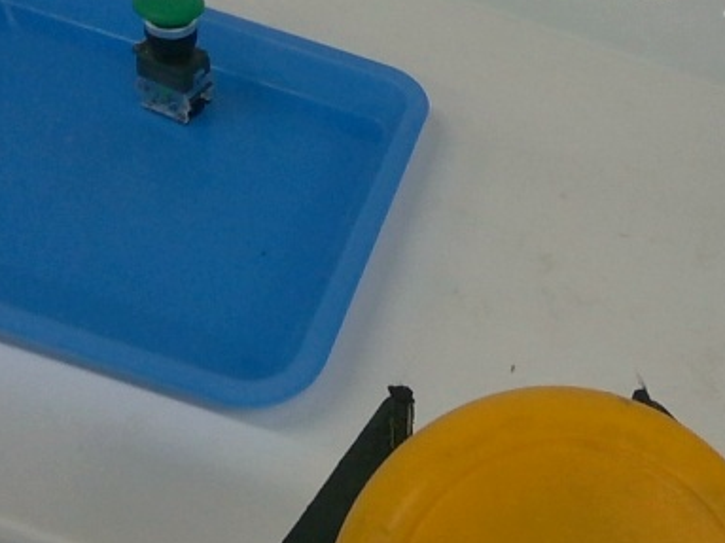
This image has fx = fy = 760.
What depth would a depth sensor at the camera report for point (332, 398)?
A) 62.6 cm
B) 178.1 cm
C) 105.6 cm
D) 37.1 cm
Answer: D
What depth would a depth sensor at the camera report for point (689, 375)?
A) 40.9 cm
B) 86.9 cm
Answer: A
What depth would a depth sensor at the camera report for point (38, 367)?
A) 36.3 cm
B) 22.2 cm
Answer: A
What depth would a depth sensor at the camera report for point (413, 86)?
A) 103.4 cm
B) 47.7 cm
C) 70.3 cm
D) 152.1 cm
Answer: B
